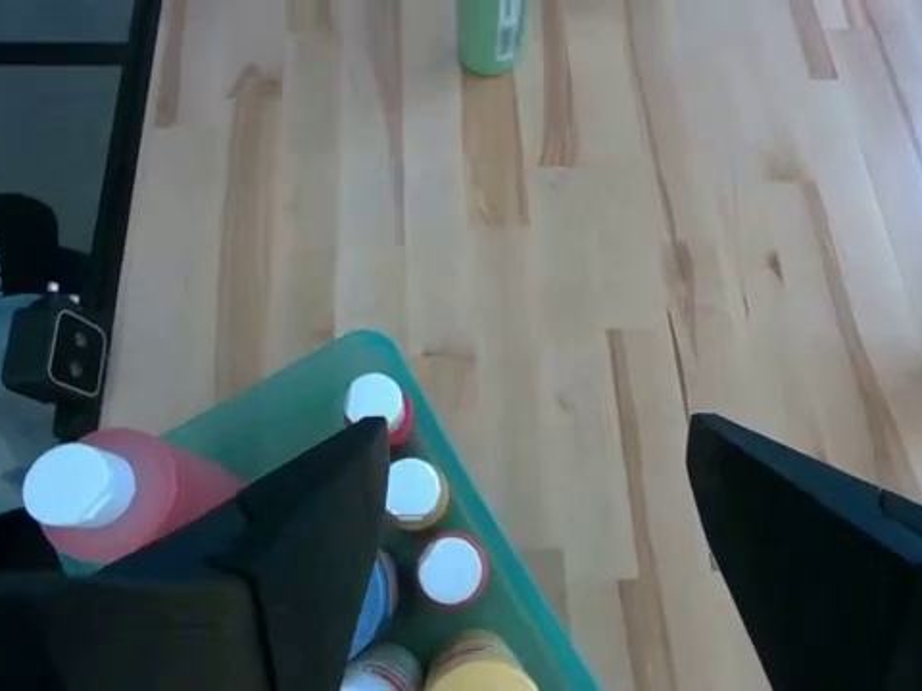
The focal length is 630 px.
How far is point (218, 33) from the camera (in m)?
0.483
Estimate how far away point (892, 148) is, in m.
0.482
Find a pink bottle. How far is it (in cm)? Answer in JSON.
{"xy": [120, 488], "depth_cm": 21.9}
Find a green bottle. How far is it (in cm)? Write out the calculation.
Position in the image: (490, 31)
Endpoints: (458, 37), (521, 37)
Span in pixels = 521 − 458 = 63 px
Physical span ≈ 4.7 cm
Depth = focal length × physical span / span in pixels = 630 × 4.7 / 63 = 47.0 cm
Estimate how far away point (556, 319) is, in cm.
41.6
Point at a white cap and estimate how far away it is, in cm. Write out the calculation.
Position in the image: (81, 478)
Endpoints: (79, 444), (79, 526)
Span in pixels = 526 − 444 = 82 px
Physical span ≈ 2.7 cm
Depth = focal length × physical span / span in pixels = 630 × 2.7 / 82 = 20.7 cm
